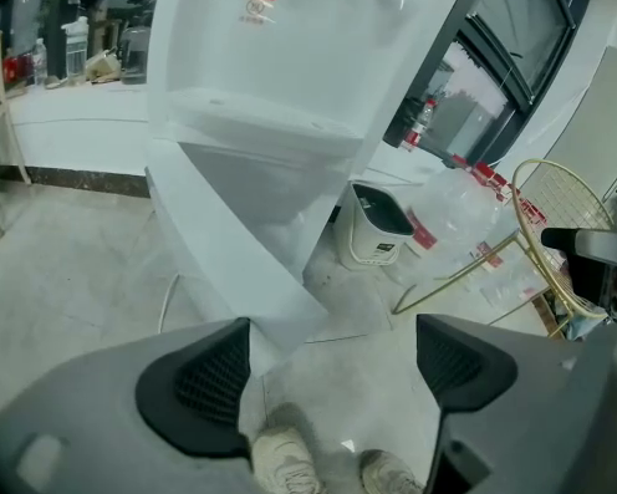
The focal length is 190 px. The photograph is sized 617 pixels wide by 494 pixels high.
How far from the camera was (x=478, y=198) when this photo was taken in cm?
39.4

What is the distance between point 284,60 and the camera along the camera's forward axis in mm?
151

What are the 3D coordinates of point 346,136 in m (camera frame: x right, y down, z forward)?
(0.044, -0.136, 0.201)

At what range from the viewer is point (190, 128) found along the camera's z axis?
0.174 meters

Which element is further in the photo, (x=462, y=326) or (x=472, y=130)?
(x=472, y=130)

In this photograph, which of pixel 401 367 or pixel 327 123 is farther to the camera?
pixel 401 367

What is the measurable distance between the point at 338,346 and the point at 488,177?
0.684m

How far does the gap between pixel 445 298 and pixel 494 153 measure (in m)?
1.155

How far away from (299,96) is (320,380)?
565 mm

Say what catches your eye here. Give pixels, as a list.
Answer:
- water dispenser (290, 27)

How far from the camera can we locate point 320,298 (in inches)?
22.25

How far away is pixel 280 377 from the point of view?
0.403 metres

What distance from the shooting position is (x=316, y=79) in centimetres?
17.1

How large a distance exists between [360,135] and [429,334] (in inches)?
9.38

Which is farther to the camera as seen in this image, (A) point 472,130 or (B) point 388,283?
(A) point 472,130

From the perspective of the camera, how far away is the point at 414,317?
1.958 feet

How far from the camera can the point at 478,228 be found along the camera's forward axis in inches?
16.74

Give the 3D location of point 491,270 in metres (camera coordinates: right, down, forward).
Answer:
(0.873, 0.139, 0.656)
